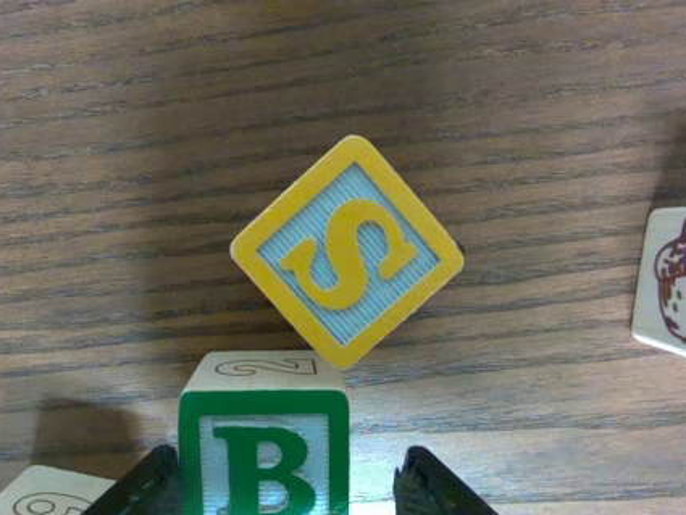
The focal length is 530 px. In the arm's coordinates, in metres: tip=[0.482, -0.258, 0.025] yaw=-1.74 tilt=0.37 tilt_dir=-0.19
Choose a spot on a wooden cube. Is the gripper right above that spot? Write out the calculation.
Wooden cube: pixel (265, 404)
Going straight down, the gripper lands at: (279, 476)
Gap right in the picture ≈ -0.002 m
Gap up in the picture ≈ 0.014 m
Picture right, in the arm's axes = (cos(yaw), sin(yaw)) = (cos(-1.74), sin(-1.74)) = (-0.168, -0.986)
Picture up, in the arm's axes = (-sin(yaw), cos(yaw)) = (0.986, -0.168)
Move = gap right × picture right + gap up × picture up = -0.002 × (-0.168, -0.986) + 0.014 × (0.986, -0.168) = (0.014, 0.000) m
New position = tip + move = (0.482, -0.258) + (0.014, 0.000) = (0.496, -0.258) m
Length of the move = √(0.014² + 0.000²) = 0.014 m
Lined up (within 0.02 m)? 0.014 < 0.02, so yes
